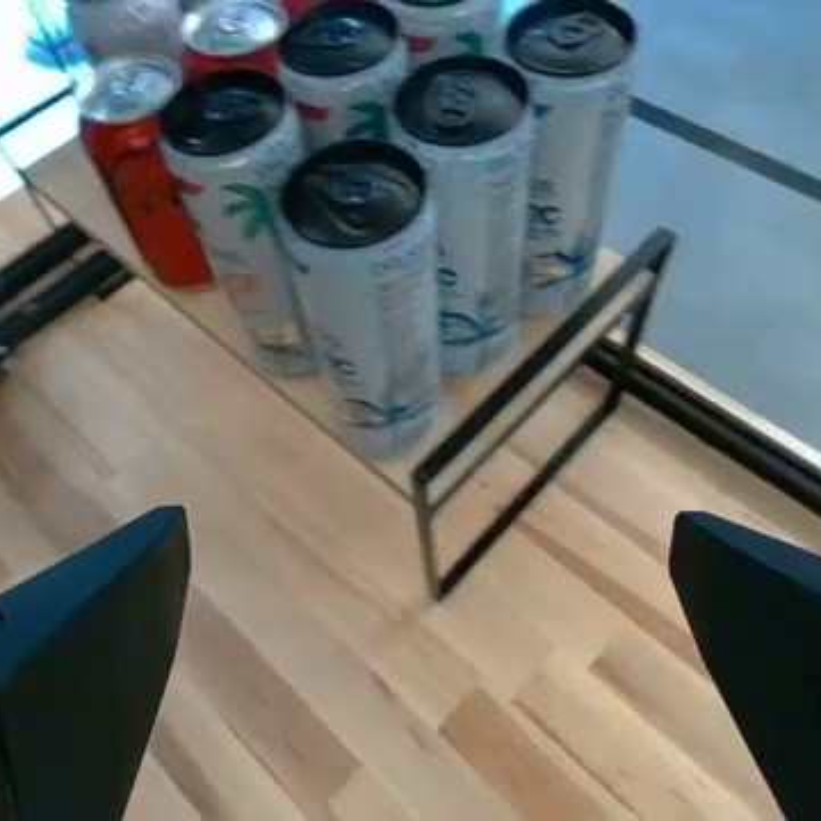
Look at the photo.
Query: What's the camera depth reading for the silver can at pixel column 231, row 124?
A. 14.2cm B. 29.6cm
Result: B
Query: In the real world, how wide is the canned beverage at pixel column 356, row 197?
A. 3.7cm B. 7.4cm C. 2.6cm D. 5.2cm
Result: D
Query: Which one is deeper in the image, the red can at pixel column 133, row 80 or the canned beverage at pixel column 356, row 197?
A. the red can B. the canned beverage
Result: A
